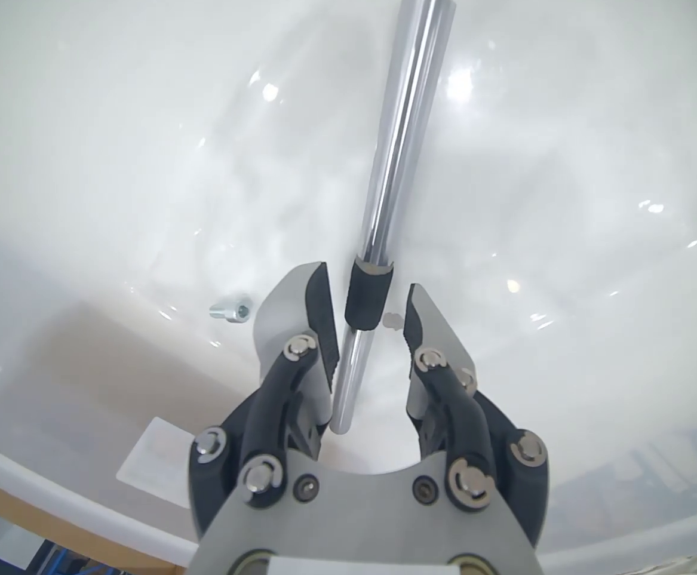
the black sleeve at (366, 307)-to-loose bolt at (232, 310) depth gap (centimeters)	2.5
the surface at (534, 4) camera distance (centimeters)	8.4
the black sleeve at (366, 307) to the loose bolt at (232, 310) straight line (centimeters)	7.9
Distance (the surface at (410, 60), the shiny rod at (403, 129)) (centimeters)	2.1
